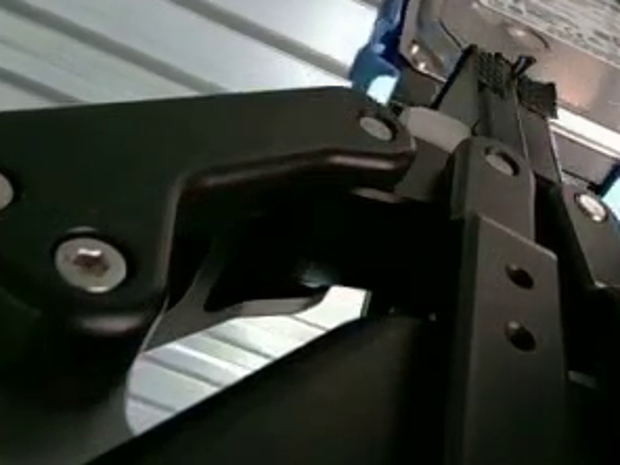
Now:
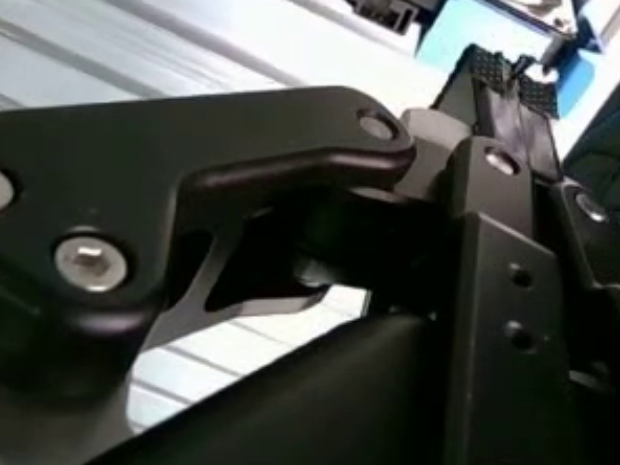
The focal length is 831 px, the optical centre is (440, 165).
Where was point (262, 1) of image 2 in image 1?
hidden
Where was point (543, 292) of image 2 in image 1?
on the gripper
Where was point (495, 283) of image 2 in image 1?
on the gripper
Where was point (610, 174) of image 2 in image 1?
out of view
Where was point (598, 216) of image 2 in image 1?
on the gripper
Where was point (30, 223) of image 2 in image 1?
on the gripper
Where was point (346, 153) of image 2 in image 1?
on the gripper
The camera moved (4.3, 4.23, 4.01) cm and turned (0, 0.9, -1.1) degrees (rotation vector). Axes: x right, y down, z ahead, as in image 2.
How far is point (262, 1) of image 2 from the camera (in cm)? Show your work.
In image 1: hidden, so can't triangulate
Estimated depth ≈ 36.3 cm
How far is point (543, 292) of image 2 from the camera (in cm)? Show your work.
In image 1: it moves with the camera, so can't triangulate
Estimated depth ≈ 9.4 cm
